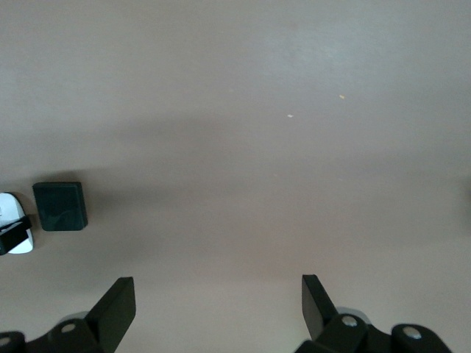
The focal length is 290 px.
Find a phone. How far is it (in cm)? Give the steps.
Location: (60, 206)
Edge pixels: (37, 208), (85, 204)
Apparent size = √((85 - 37)² + (208 - 204)²) = 48 px
Real size ≈ 7.5 cm
Depth = focal length × real size / apparent size = 290 × 7.5 / 48 = 45.3 cm
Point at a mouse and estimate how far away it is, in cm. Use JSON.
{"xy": [8, 208], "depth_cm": 46.3}
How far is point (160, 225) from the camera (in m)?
0.493
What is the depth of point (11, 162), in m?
0.459
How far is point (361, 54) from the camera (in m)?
0.415
